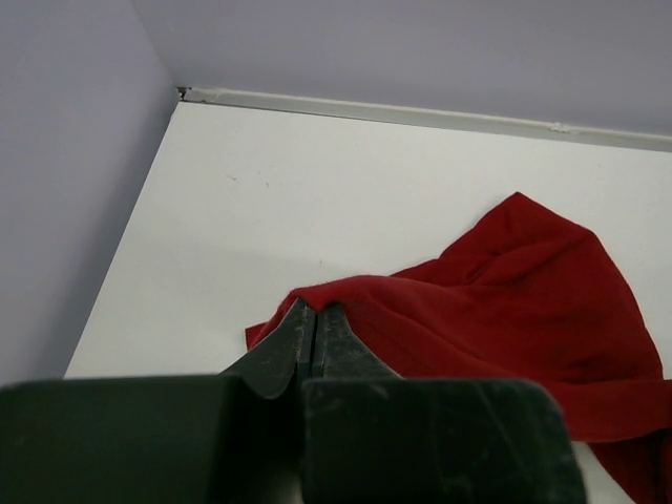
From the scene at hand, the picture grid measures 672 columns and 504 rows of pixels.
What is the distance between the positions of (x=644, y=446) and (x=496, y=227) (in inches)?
11.00

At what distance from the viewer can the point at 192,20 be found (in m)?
0.560

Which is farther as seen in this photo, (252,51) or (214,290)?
(252,51)

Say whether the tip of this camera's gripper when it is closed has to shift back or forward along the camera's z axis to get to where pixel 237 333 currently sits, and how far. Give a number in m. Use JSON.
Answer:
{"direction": "forward", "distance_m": 0.349}

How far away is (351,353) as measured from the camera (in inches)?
3.59

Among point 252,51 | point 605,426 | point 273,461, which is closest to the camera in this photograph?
point 273,461

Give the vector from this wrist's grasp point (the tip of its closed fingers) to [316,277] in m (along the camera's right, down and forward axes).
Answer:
(-0.023, 0.009, 0.375)

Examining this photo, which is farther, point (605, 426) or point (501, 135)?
point (501, 135)

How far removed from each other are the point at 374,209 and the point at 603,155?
341 mm

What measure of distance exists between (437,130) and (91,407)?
63.7 centimetres

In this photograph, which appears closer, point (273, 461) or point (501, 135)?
point (273, 461)

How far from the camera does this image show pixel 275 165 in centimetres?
59.8

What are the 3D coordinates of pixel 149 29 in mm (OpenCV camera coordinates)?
(-274, -330, 588)

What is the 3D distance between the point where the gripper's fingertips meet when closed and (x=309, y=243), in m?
0.398

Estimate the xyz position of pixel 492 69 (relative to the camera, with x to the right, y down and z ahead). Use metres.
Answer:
(0.208, -0.253, 0.549)

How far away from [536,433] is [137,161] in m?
0.677

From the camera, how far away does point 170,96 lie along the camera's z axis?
0.675 metres

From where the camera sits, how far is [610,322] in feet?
1.468

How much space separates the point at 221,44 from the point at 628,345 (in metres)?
0.647

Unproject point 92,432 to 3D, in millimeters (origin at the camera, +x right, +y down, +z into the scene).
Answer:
(-19, 14, 32)

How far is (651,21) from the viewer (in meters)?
0.459

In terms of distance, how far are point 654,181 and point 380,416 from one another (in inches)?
27.37

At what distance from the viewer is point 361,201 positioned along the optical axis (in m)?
0.568

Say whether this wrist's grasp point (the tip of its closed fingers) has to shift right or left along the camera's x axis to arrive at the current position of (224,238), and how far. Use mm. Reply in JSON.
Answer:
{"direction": "left", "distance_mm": 148}

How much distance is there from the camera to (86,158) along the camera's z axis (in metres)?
0.515

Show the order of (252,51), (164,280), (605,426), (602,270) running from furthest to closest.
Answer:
(252,51), (164,280), (602,270), (605,426)

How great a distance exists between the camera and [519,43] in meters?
0.508
